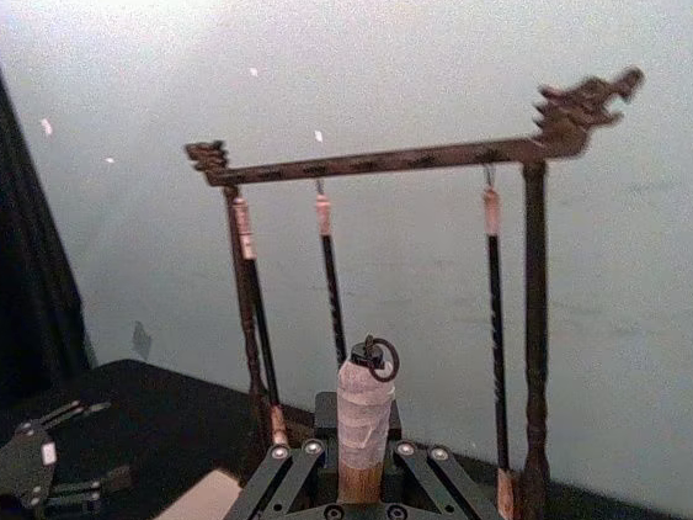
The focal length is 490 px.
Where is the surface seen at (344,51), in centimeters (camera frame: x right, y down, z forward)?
(-0.2, -21.2, 48.8)

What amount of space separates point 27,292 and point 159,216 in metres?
0.40

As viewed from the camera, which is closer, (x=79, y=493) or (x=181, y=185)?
(x=79, y=493)

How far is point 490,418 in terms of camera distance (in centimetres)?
51.7

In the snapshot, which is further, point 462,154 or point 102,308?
point 102,308

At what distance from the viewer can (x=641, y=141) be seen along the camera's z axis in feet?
1.21

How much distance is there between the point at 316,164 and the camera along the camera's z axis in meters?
0.34

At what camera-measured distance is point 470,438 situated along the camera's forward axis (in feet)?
1.76

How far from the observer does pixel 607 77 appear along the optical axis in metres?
0.37

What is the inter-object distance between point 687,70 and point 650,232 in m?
0.12

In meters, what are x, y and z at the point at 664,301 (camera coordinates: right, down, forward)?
(0.255, 0.033, 0.394)

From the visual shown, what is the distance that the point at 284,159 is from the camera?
0.57 meters

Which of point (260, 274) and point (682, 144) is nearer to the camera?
point (682, 144)

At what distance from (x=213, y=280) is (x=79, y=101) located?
1.288 ft

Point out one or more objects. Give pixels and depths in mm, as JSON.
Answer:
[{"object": "brush", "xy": [366, 413], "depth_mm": 118}]

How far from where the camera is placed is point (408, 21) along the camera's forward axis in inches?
17.42

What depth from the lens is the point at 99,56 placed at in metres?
0.72

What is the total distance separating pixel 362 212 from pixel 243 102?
0.21 m
